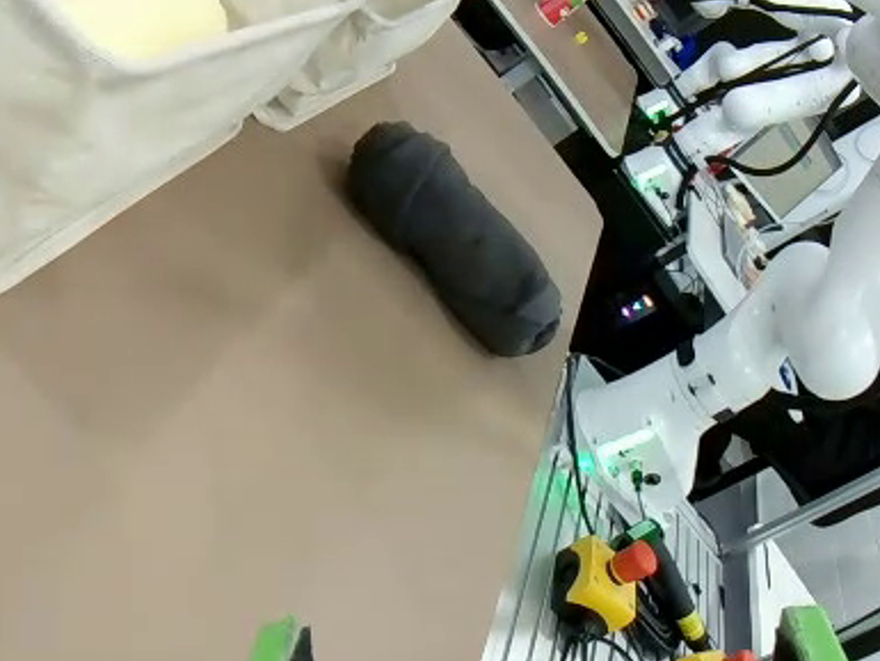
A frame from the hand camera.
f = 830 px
width across the grey towel seen at column 456, row 241 (inches): 2.9
the pale yellow towel seen at column 154, row 17 camera depth (inches): 14.9
longest extent of the grey towel seen at column 456, row 241 (inches): 8.5
the grey towel seen at column 456, row 241 z-depth (inches): 23.7
